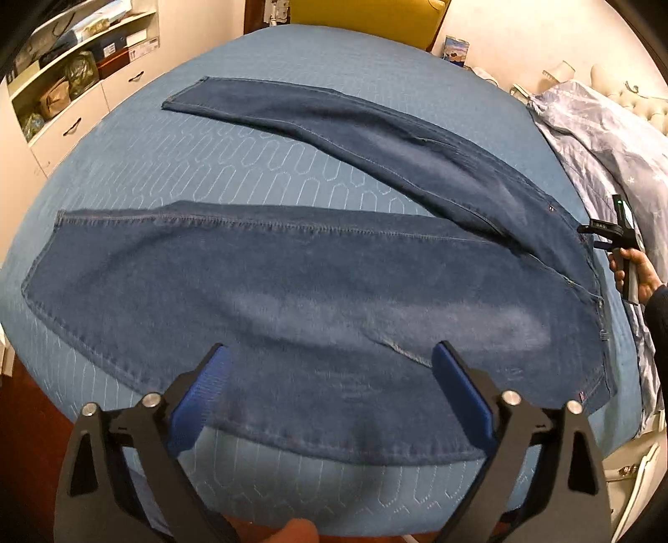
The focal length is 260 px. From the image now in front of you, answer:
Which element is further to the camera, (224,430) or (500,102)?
(500,102)

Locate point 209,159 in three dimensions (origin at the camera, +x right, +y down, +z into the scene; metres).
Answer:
(-0.158, -0.145, 0.275)

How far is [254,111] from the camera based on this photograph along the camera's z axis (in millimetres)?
323

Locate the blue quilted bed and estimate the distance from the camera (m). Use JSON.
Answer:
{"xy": [267, 176], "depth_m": 0.274}

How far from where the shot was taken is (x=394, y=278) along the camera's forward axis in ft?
0.775

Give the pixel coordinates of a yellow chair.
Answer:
[363, 13]

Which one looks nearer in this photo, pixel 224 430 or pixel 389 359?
pixel 224 430

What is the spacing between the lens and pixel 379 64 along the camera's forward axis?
0.584m

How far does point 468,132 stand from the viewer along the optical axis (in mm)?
449

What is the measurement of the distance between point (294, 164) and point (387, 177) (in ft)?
0.376

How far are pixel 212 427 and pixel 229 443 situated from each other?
0.061 ft

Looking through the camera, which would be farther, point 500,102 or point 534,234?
point 500,102

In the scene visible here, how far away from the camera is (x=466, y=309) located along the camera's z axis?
0.770 ft

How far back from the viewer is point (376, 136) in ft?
1.112

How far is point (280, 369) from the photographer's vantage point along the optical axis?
183 mm

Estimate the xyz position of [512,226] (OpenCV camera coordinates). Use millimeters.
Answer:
(239, -64, 280)

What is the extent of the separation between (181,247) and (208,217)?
42 mm

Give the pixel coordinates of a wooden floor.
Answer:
[25,438]

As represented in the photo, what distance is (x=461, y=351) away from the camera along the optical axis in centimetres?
21.3

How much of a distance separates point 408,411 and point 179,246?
25.1 cm
